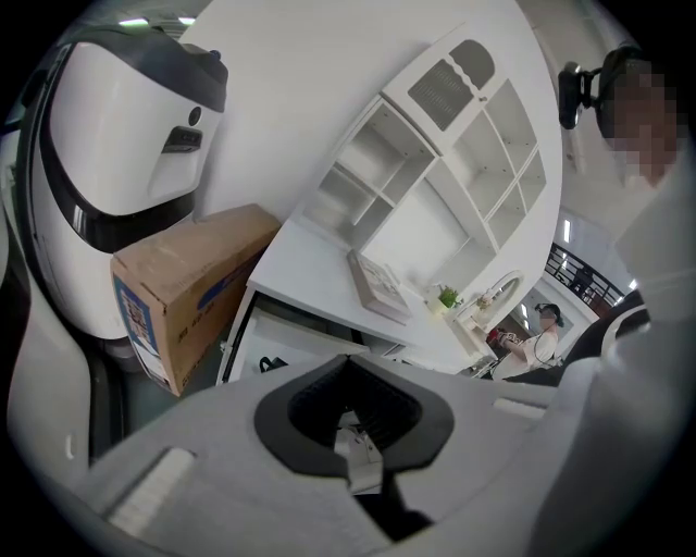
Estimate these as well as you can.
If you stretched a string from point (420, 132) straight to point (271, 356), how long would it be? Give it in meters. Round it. 0.80m
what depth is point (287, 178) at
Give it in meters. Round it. 0.64m
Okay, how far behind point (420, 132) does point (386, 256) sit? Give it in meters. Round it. 0.55m
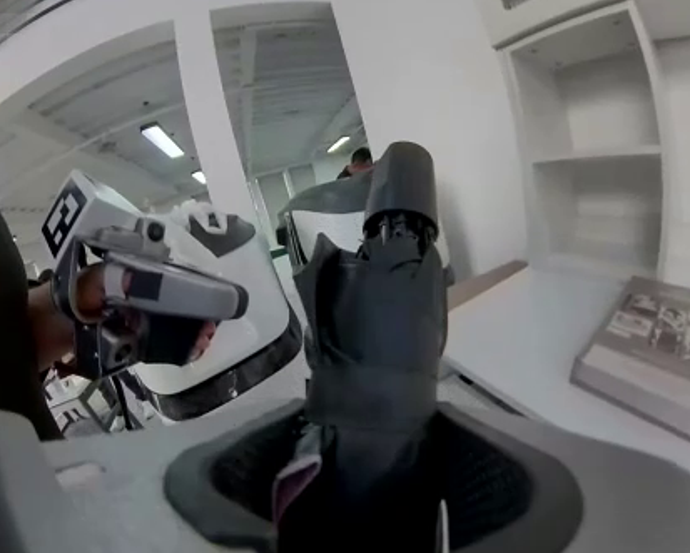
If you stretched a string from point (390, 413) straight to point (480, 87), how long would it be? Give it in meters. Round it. 1.02m
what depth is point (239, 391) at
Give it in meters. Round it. 0.65m
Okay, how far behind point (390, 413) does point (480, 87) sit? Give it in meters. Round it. 0.59m
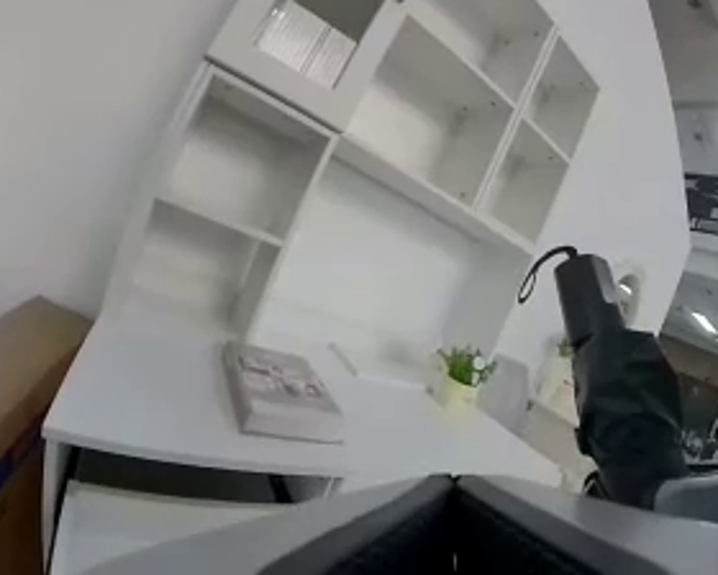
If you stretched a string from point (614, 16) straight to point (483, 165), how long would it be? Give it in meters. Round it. 1.33m
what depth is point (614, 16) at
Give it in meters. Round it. 1.36m
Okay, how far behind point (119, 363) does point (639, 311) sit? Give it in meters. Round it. 1.43m
